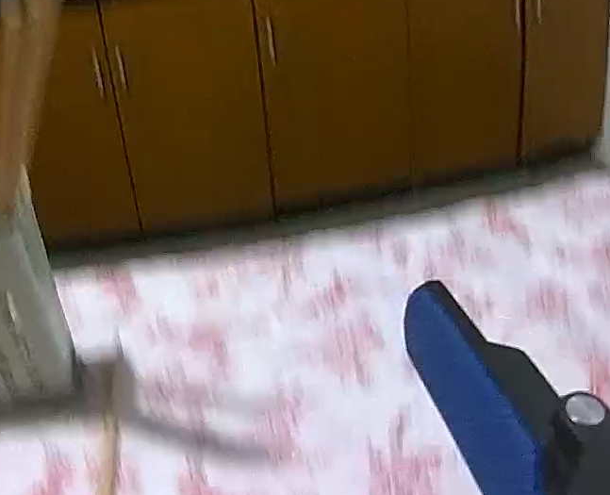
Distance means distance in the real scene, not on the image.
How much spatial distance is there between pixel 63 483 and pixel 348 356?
0.632 feet

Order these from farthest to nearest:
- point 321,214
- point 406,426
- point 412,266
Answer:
point 321,214 > point 412,266 > point 406,426

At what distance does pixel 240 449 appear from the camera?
1.042ft

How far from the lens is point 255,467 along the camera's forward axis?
1.009ft

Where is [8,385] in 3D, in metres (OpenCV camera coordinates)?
(-0.173, 0.091, 0.313)

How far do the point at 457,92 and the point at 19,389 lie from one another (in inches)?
59.61

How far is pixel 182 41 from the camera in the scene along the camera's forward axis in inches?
52.65

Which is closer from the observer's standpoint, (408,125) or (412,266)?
(412,266)

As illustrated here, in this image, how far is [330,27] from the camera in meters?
1.409

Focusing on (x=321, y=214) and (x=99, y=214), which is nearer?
(x=99, y=214)

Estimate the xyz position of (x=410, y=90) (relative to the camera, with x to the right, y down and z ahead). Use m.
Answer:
(0.304, -0.421, 1.559)

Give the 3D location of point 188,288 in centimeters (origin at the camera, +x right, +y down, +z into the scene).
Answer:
(-9.0, 3.2, 44.5)

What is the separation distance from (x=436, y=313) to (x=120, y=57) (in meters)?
1.383

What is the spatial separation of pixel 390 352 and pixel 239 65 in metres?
1.171

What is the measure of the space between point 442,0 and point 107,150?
3.255 feet

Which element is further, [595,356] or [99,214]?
[99,214]

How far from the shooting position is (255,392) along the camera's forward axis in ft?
1.165

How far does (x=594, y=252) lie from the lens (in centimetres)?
45.2

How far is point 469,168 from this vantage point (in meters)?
1.756

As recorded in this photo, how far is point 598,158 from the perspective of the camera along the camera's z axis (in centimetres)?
187.6

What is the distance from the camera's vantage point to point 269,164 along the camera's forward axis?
1.579 metres

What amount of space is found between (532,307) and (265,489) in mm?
228

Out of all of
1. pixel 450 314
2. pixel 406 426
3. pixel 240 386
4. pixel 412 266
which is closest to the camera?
pixel 450 314
